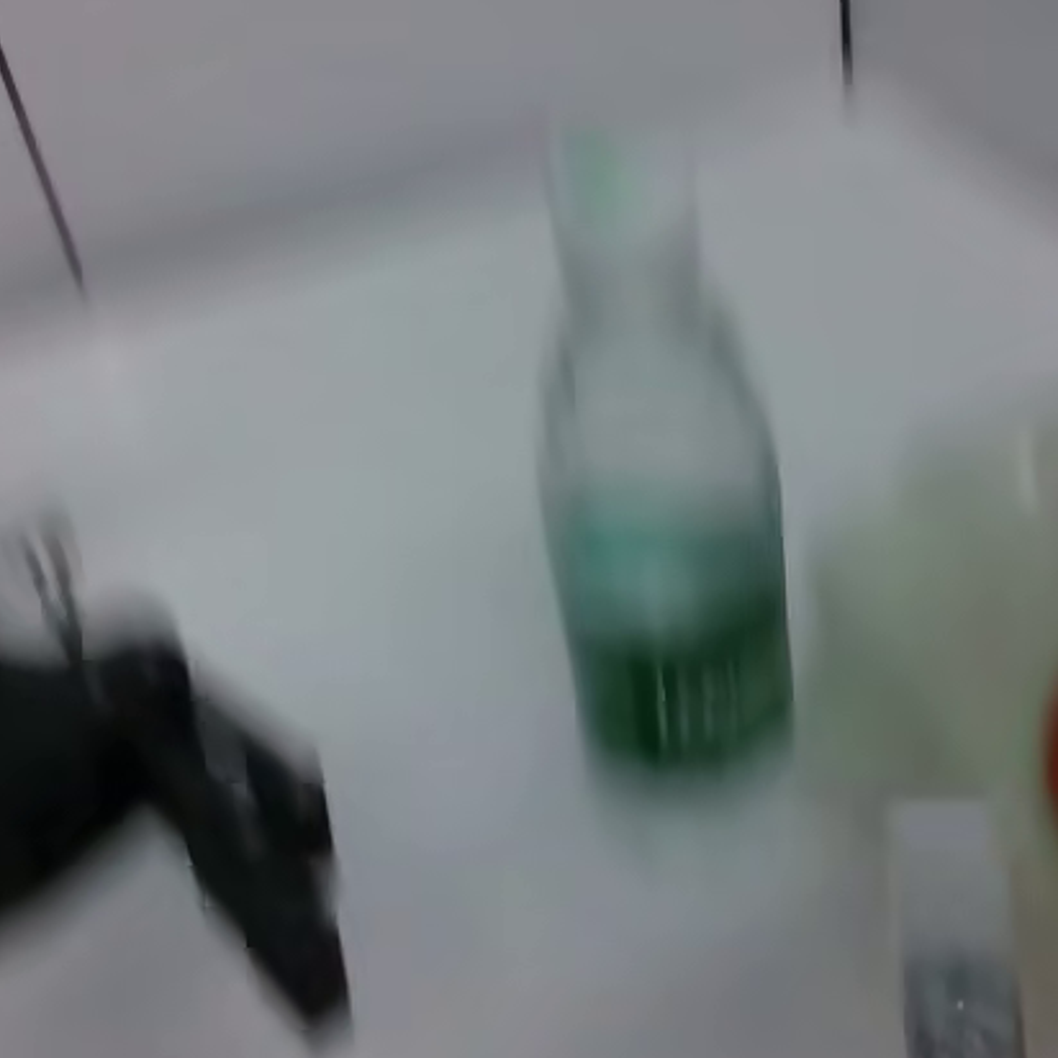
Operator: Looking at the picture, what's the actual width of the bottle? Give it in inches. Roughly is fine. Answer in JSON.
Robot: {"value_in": 2}
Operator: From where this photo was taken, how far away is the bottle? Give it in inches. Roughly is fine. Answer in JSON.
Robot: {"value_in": 14}
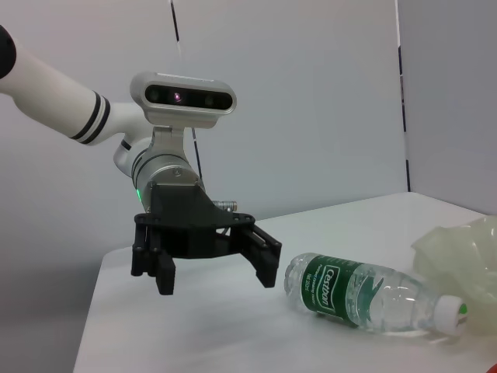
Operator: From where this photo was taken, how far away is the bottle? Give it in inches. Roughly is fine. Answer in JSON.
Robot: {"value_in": 17}
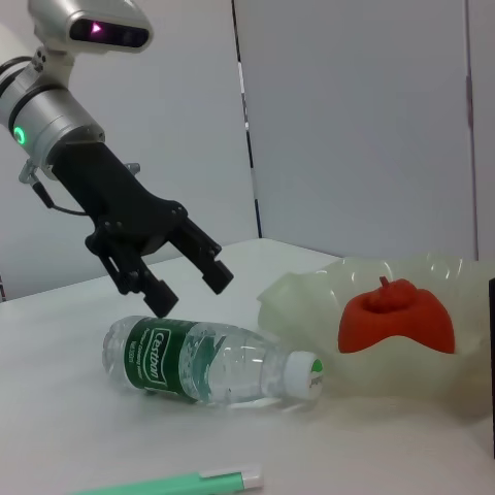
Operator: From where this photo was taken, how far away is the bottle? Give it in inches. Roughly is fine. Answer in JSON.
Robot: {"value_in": 18}
